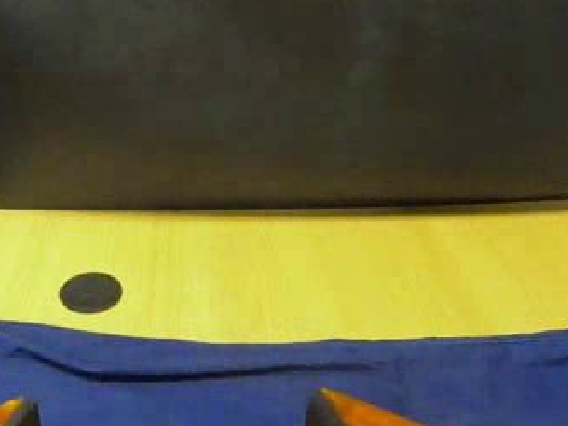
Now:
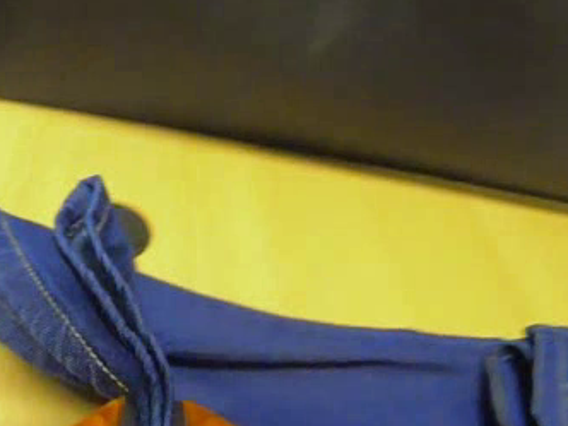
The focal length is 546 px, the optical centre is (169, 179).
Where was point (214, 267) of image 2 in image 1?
[171, 317]
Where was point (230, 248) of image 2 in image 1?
[185, 302]
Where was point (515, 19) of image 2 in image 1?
[396, 58]
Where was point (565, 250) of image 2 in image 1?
[534, 250]
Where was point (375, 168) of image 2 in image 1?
[329, 212]
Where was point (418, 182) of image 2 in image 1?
[372, 216]
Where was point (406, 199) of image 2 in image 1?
[357, 234]
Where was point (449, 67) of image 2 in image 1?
[350, 115]
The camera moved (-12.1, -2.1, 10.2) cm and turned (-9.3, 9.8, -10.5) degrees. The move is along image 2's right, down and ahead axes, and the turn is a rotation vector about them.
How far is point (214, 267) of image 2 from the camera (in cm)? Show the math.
In image 1: (171, 317)
Lens distortion: too large to triangulate
Estimated depth ≈ 35.4 cm
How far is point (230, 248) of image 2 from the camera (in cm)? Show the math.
In image 1: (185, 302)
Lens distortion: too large to triangulate
Estimated depth ≈ 37.0 cm
